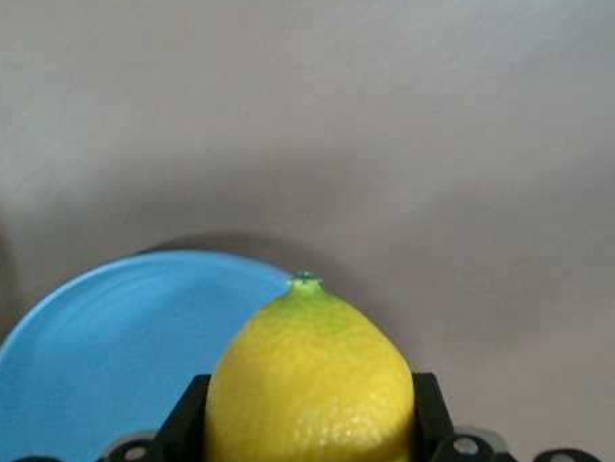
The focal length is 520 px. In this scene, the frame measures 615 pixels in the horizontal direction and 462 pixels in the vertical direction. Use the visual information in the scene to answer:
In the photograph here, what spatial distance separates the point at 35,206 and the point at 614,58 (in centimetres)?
28.7

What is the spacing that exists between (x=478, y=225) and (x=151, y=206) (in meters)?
0.161

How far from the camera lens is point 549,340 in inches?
10.51

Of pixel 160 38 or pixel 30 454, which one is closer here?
pixel 160 38

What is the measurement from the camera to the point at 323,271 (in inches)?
10.37

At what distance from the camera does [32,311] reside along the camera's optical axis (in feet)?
0.821

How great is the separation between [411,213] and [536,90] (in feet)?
0.274

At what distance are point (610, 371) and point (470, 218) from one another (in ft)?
0.381

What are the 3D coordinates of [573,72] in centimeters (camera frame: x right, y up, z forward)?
(12.6, 7.5, 23.4)

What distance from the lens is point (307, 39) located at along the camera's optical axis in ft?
0.777

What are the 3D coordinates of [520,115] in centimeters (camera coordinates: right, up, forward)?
(10.2, 5.6, 24.0)

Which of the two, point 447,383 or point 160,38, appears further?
point 447,383

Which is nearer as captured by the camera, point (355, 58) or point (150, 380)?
point (355, 58)

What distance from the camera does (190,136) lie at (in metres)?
0.250

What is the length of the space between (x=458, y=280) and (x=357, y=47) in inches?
4.92

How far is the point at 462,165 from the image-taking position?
247 mm

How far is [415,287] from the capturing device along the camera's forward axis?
10.37 inches

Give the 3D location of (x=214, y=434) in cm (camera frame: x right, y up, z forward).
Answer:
(-2.2, -4.9, 13.2)

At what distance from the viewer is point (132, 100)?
0.813ft

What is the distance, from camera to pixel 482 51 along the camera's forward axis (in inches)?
9.20

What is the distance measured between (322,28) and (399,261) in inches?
4.65
